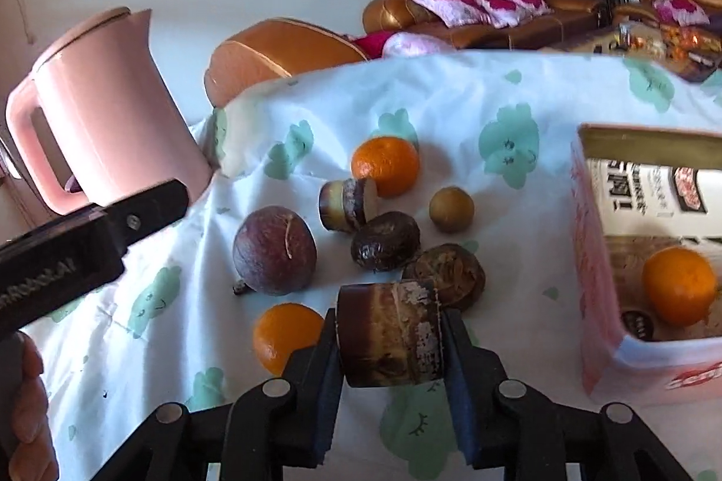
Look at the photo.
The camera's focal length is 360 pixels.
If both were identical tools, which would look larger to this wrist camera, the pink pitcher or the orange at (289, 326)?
The orange

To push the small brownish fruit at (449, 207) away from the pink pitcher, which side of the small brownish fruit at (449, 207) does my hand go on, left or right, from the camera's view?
Left

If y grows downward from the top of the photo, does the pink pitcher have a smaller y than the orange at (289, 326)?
Yes

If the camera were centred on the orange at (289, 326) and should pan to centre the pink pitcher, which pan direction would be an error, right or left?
Right

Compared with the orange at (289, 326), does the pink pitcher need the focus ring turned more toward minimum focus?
No

